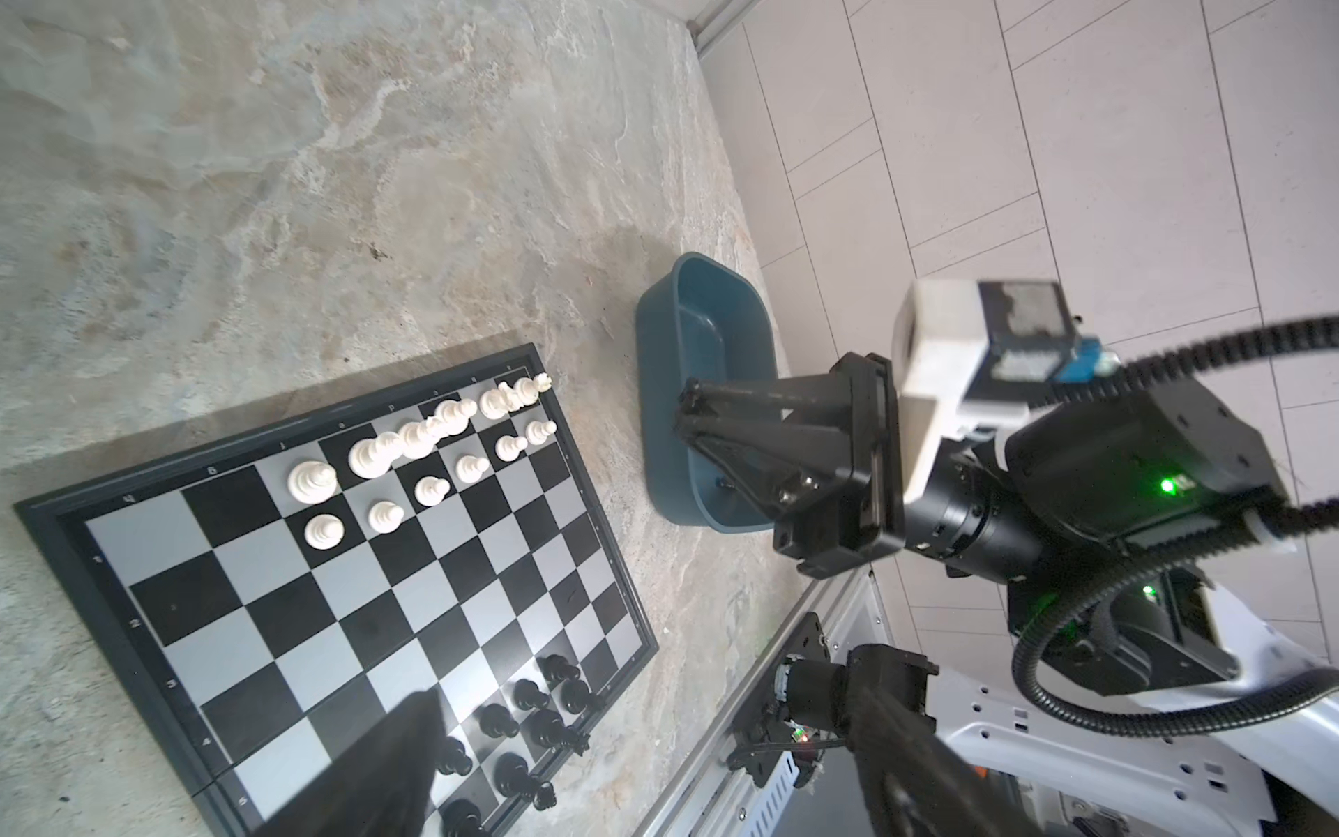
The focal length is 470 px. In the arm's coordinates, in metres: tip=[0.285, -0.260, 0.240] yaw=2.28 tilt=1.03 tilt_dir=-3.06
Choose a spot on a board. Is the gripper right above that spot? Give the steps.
Board: pixel (267, 640)
Going straight down, the gripper lands at: (348, 650)
Offset right in the picture ≈ -0.034 m
Offset up in the picture ≈ 0.006 m
Picture right, in the arm's axes = (cos(yaw), sin(yaw)) = (cos(2.28), sin(2.28)) = (-0.651, 0.759)
Picture up, in the arm's axes = (-sin(yaw), cos(yaw)) = (-0.759, -0.651)
Move = offset right × picture right + offset up × picture up = -0.034 × (-0.651, 0.759) + 0.006 × (-0.759, -0.651) = (0.018, -0.030) m
New position = tip + move = (0.285, -0.260) + (0.018, -0.030) = (0.303, -0.290) m
Distance to move = √(0.018² + (-0.030)²) = 0.035 m
Lined up (within 0.02 m)? 0.035 ≥ 0.02, so no
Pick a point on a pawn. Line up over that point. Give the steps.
Pawn: pixel (509, 446)
Going straight down, the gripper lands at: (348, 650)
Offset right in the picture ≈ 0.074 m
Offset up in the picture ≈ 0.113 m
Picture right, in the arm's axes = (cos(yaw), sin(yaw)) = (cos(2.28), sin(2.28)) = (-0.651, 0.759)
Picture up, in the arm's axes = (-sin(yaw), cos(yaw)) = (-0.759, -0.651)
Move = offset right × picture right + offset up × picture up = 0.074 × (-0.651, 0.759) + 0.113 × (-0.759, -0.651) = (-0.134, -0.017) m
New position = tip + move = (0.285, -0.260) + (-0.134, -0.017) = (0.151, -0.277) m
Distance to move = √((-0.134)² + (-0.017)²) = 0.135 m
Already lined up (within 0.02 m)? 0.135 ≥ 0.02, so no
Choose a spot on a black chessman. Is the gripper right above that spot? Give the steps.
Black chessman: pixel (546, 727)
Going straight down, the gripper lands at: (348, 650)
Offset right in the picture ≈ 0.119 m
Offset up in the picture ≈ -0.051 m
Picture right, in the arm's axes = (cos(yaw), sin(yaw)) = (cos(2.28), sin(2.28)) = (-0.651, 0.759)
Picture up, in the arm's axes = (-sin(yaw), cos(yaw)) = (-0.759, -0.651)
Move = offset right × picture right + offset up × picture up = 0.119 × (-0.651, 0.759) + (-0.051) × (-0.759, -0.651) = (-0.039, 0.124) m
New position = tip + move = (0.285, -0.260) + (-0.039, 0.124) = (0.246, -0.136) m
Distance to move = √((-0.039)² + 0.124²) = 0.130 m
Lined up (within 0.02 m)? 0.130 ≥ 0.02, so no
